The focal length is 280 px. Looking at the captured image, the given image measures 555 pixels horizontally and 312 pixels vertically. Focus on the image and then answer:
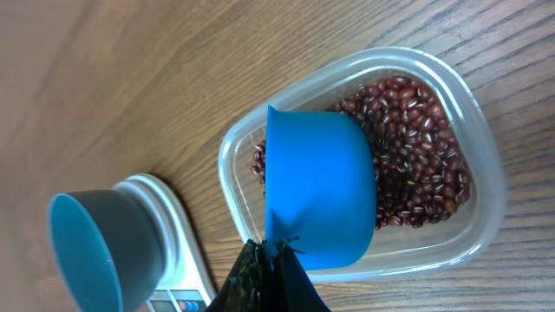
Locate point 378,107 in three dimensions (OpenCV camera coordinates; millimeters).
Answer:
(60, -27, 164)

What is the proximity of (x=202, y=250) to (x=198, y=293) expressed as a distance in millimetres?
51

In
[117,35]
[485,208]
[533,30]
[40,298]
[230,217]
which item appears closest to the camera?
[485,208]

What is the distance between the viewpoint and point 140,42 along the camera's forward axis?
349 millimetres

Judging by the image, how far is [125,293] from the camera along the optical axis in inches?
10.88

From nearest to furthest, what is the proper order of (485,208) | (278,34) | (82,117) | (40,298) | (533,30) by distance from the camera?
(485,208)
(533,30)
(278,34)
(82,117)
(40,298)

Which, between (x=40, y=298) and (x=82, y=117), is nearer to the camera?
(x=82, y=117)

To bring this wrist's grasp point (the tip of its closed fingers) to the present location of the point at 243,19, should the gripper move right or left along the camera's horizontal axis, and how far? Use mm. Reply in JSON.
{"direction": "left", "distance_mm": 29}

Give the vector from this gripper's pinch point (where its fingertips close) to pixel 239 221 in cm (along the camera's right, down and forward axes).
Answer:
(-2.6, 1.4, 11.0)

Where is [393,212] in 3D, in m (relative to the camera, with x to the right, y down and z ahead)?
(0.073, 0.036, 0.173)

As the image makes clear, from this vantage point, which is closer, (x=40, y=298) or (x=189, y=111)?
(x=189, y=111)

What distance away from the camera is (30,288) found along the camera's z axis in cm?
86.8

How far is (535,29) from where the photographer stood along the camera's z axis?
15.2 cm

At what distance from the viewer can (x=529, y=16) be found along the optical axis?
0.502 ft

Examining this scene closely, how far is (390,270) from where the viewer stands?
14.9 centimetres

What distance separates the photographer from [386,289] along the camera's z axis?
227mm

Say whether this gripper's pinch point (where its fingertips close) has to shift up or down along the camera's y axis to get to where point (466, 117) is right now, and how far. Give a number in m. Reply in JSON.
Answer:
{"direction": "up", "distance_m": 0.050}

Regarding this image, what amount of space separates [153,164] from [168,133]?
0.194 ft

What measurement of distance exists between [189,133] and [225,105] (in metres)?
0.068

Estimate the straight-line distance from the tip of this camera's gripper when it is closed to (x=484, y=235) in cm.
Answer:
9.6

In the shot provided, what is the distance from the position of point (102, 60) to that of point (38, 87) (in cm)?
27.2

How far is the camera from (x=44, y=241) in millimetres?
718

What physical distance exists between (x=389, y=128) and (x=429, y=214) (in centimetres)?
5.3

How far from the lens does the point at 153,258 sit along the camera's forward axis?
1.013 ft

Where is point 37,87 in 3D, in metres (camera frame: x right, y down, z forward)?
(-0.479, -0.135, 0.562)

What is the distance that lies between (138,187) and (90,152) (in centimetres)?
20.7
